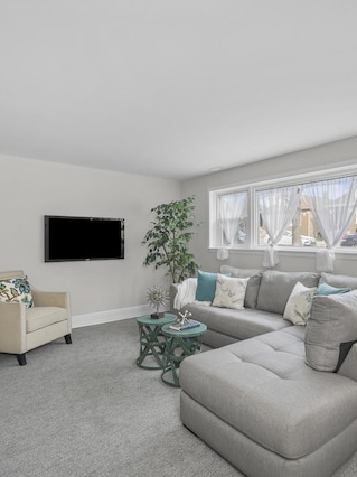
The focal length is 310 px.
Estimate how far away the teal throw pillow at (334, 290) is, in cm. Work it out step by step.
Endpoints: (316, 289), (350, 289)
True span ~ 34.7 cm
Span in the image = 350 - 316 = 34 px
Depth = focal length * true span / span in the image = 310 * 34.7 / 34 = 316.4 cm
